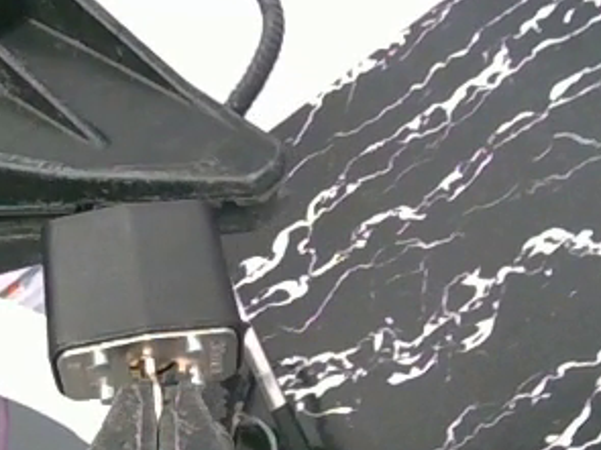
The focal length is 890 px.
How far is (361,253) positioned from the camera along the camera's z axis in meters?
0.669

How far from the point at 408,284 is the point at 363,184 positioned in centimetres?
10.1

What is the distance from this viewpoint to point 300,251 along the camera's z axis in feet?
2.290

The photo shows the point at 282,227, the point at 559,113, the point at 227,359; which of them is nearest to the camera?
the point at 227,359

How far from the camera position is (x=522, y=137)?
25.86 inches

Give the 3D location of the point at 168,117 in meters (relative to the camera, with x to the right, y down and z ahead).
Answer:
(-0.027, -0.022, 0.178)

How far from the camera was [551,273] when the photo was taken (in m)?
0.592

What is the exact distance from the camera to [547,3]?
71.1cm

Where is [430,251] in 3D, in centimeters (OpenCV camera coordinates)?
(8.9, 2.0, 64.3)

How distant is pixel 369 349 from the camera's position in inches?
24.51

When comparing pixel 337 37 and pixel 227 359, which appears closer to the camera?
pixel 227 359

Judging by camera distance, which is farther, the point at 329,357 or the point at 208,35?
the point at 208,35

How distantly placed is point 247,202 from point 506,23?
1.942 feet

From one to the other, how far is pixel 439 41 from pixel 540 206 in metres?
0.188

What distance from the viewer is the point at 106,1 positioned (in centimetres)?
69.3

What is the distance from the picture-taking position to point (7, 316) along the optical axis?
1.525 ft

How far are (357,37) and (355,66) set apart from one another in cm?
2.4

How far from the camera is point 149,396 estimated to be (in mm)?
131

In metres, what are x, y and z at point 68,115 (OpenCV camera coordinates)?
(-0.046, -0.022, 0.172)

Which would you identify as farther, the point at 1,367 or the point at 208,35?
the point at 208,35

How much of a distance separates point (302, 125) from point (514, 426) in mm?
326

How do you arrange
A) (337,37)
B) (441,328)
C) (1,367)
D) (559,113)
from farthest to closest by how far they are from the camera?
(337,37) → (559,113) → (441,328) → (1,367)

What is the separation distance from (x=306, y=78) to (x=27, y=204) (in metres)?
0.633
